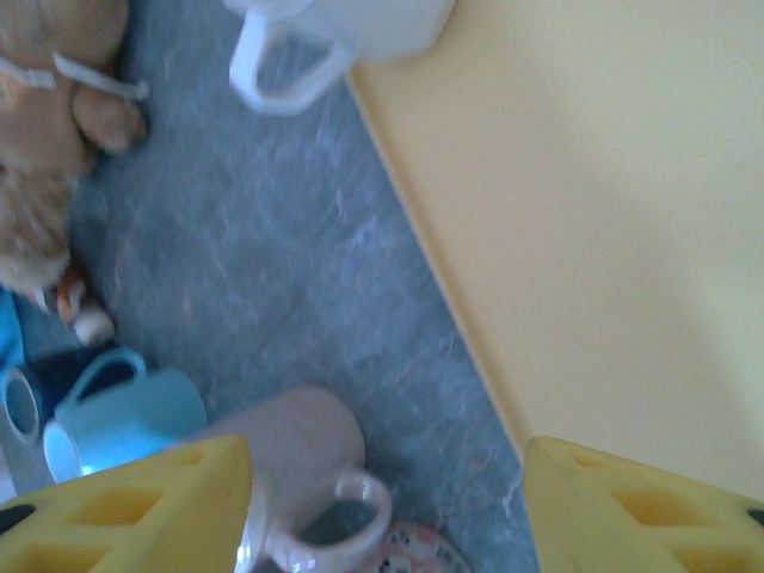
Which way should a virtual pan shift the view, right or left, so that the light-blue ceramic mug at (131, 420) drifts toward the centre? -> Left.
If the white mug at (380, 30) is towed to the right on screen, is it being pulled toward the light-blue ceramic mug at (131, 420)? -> No.
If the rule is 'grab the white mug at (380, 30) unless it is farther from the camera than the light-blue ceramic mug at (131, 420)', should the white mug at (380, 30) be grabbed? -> Yes.
